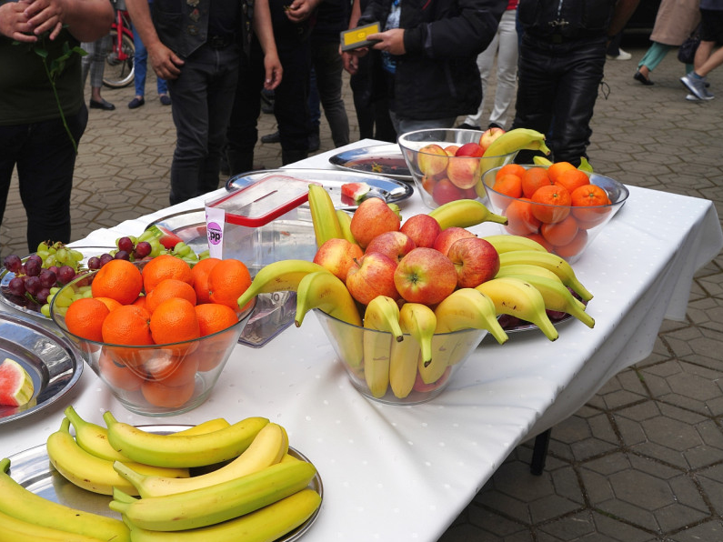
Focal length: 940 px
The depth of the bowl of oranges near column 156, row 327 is 108.8 centimeters.
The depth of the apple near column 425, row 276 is 109.4 centimeters.
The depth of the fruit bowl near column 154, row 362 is 110.6 centimeters.
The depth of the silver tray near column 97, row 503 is 102.5 centimeters.
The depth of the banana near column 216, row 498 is 93.1 centimeters.
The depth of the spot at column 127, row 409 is 119.5 centimeters.
